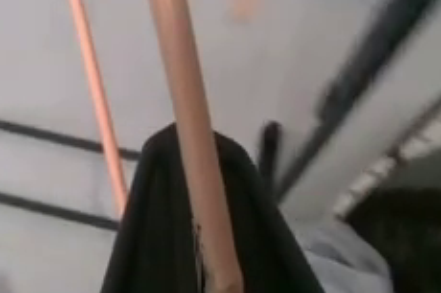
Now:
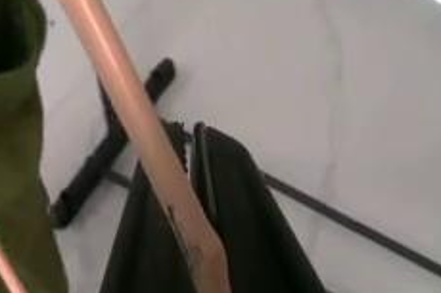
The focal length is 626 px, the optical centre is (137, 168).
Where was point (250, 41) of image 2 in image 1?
[1, 4]
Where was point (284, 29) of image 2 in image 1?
out of view
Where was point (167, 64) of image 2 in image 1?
out of view
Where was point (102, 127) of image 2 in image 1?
out of view
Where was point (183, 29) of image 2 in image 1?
out of view
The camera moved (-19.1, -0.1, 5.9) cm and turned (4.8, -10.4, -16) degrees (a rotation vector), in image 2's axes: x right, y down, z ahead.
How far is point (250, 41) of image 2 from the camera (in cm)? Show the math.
Same point in image 1: (1, 4)
Lens distortion: small
Without the rotation = (1, 4) rotated by (-4.8, 10.4, 16) degrees = (158, 46)
Disparity in x = 158 − 250 = -92 px
Pixels from centre = 158 − 137 = 21 px
Depth = (focal length × move right − pixels from centre × move ahead) / disparity = (626 × (-19.1) − 21 × 5.9) / (-92) = (-11956.6 − 123.9) / (-92) = -12080.5 / (-92) = 131.3 cm
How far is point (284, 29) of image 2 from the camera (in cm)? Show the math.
Same point in image 1: out of view, so can't triangulate
Estimated depth ≈ 131.9 cm
